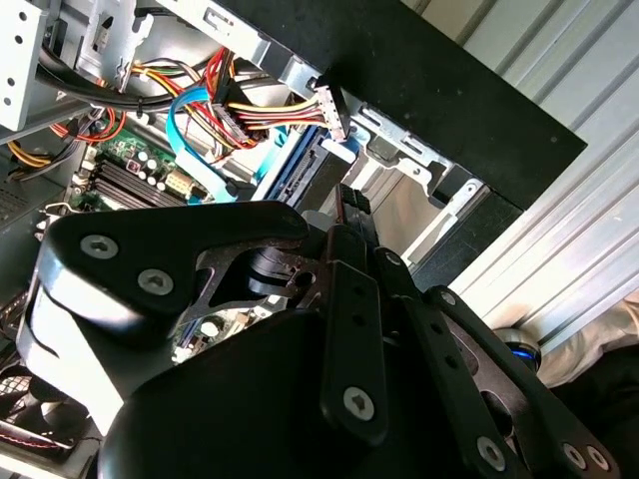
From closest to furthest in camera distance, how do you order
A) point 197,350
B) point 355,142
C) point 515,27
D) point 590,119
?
point 355,142
point 515,27
point 590,119
point 197,350

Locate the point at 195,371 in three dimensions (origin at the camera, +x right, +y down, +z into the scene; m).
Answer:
(-0.020, 0.022, 0.065)

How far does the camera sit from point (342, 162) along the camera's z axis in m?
0.190

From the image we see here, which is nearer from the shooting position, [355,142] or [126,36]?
[355,142]

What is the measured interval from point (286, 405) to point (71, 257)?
4.5cm

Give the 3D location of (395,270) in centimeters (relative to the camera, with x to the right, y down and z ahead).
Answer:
(2.4, 1.0, 12.3)

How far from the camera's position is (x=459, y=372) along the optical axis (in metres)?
0.083

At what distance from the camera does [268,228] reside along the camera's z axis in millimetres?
107

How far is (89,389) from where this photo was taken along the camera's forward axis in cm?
7.2

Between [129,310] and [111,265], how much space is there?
0.033 feet

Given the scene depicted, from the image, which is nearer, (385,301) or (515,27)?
(385,301)

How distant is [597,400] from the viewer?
658mm

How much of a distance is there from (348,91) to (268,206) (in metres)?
0.068

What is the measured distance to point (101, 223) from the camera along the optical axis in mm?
79

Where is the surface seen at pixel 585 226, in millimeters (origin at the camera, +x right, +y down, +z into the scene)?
(249, -11, 363)

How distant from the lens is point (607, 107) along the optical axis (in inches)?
12.29

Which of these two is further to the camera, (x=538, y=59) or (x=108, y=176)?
(x=108, y=176)

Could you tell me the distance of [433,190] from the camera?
178mm

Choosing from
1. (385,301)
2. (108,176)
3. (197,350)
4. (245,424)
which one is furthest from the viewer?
(197,350)

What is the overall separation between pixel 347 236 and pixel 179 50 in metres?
0.264

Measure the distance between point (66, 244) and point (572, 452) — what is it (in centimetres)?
10.8

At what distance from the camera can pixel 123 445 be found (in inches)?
2.03

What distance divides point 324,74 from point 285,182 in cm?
6.6
